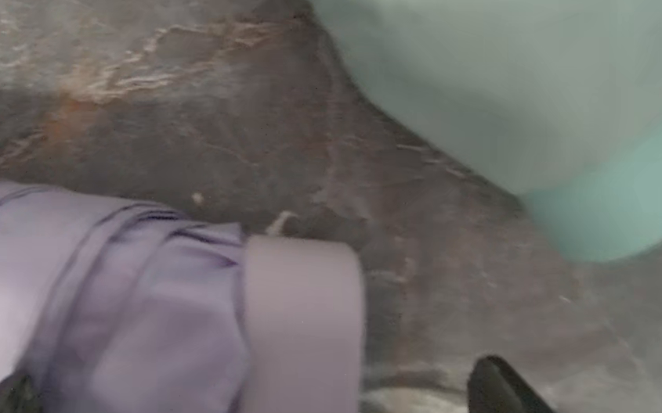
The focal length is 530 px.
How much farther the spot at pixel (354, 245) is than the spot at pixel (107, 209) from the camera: 2.8 cm.
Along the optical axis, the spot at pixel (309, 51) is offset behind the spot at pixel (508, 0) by 3.0 cm.
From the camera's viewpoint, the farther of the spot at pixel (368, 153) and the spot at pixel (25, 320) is the spot at pixel (368, 153).
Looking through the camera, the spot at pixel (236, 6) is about 11.4 cm away.
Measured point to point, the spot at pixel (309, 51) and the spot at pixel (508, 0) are 4.5 cm apart.
